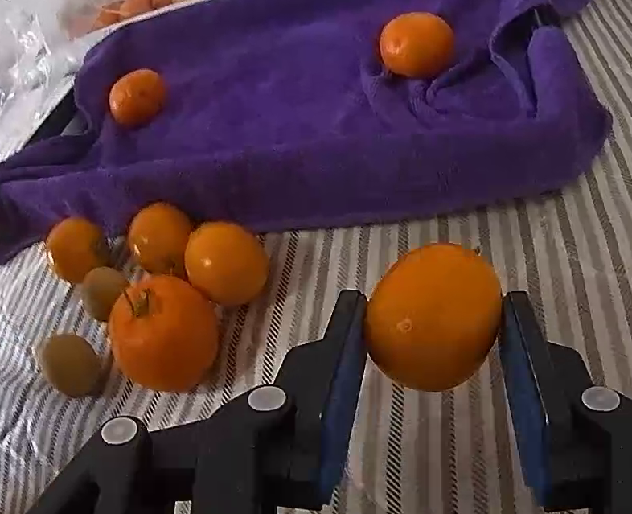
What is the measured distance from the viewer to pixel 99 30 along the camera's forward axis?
42.4 cm

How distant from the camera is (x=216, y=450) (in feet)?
0.24

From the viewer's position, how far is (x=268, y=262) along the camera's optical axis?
0.645ft

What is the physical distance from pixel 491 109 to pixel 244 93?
0.16 meters

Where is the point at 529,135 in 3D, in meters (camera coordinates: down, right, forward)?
(-0.042, 0.074, 0.158)

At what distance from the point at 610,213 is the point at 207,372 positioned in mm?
166

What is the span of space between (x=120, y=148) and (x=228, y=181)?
13.7 cm

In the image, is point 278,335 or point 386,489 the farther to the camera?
point 278,335

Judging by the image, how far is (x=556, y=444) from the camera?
68 mm

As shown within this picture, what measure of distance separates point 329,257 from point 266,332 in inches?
1.58

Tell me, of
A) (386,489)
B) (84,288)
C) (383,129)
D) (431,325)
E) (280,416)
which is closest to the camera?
(280,416)

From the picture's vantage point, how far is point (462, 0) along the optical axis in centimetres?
27.0

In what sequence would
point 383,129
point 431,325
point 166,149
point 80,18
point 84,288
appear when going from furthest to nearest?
point 80,18 > point 166,149 > point 383,129 > point 84,288 > point 431,325

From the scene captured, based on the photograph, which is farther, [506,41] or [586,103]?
[506,41]

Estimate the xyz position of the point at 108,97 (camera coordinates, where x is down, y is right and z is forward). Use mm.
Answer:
(-112, -164, 343)

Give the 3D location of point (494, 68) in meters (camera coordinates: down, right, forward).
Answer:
(-0.095, 0.089, 0.227)

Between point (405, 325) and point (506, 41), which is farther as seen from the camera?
point (506, 41)

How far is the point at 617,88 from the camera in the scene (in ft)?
0.67

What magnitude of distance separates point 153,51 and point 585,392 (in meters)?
0.40

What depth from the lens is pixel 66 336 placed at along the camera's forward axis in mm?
194

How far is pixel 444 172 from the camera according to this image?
17.5cm

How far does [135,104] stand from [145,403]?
0.20 meters

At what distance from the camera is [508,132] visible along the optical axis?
16.0 cm
